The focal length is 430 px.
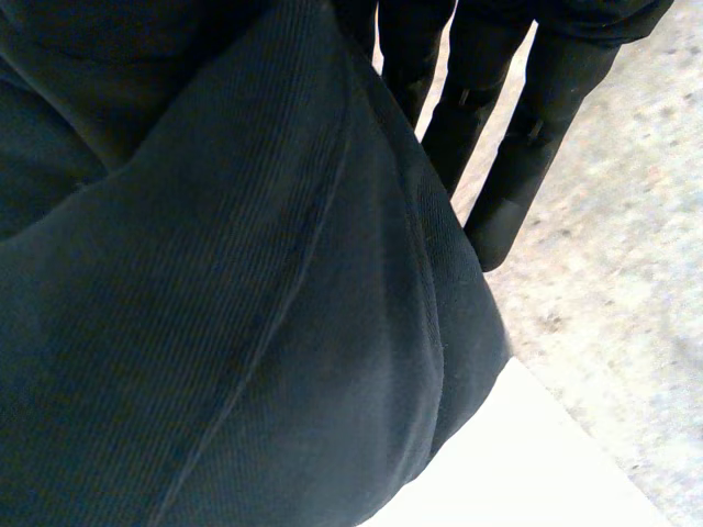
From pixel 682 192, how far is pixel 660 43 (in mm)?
195

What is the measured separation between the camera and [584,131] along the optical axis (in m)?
0.58

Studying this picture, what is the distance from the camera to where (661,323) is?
1.729 feet

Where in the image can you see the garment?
(219, 329)

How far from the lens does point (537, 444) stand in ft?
1.66

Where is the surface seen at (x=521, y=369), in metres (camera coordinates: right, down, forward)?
(0.230, 0.146, 0.572)

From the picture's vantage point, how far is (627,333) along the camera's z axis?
542 mm

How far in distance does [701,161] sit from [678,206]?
59mm

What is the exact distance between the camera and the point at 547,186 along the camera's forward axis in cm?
59.4

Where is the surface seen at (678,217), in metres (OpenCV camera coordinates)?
(0.406, -0.052, 0.527)

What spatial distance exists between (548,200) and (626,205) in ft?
0.30

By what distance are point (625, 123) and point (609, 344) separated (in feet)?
0.94

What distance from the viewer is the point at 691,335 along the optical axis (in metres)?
0.51

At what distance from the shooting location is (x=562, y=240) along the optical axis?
0.58 meters

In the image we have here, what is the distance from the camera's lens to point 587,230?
0.57 metres
